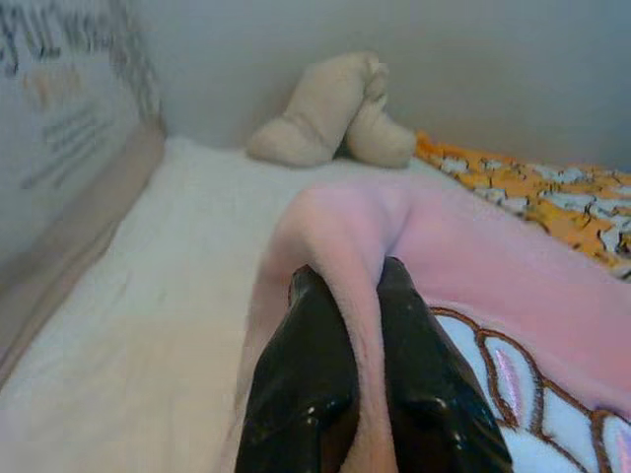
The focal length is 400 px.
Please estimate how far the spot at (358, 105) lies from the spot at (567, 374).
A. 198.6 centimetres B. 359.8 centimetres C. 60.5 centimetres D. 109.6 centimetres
D
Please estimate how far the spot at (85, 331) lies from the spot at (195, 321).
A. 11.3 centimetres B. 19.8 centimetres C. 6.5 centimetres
A
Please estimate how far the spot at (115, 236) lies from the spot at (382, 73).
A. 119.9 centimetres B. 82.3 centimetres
B
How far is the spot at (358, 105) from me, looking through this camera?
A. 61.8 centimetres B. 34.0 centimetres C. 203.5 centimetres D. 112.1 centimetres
D
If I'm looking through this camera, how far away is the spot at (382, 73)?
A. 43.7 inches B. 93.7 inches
A
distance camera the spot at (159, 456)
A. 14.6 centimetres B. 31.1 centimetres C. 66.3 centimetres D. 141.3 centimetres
B
